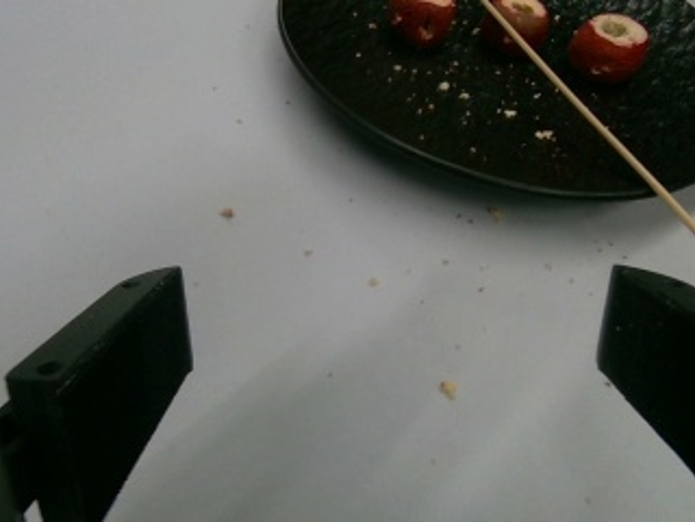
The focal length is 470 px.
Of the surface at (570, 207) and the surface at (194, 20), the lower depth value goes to the surface at (570, 207).
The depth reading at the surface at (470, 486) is 12.2 centimetres.
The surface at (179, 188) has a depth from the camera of 16.9 centimetres.
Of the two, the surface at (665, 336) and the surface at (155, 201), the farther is the surface at (155, 201).
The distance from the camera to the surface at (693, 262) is 17.3 centimetres.
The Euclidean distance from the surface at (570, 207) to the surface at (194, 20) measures 19.2 centimetres.
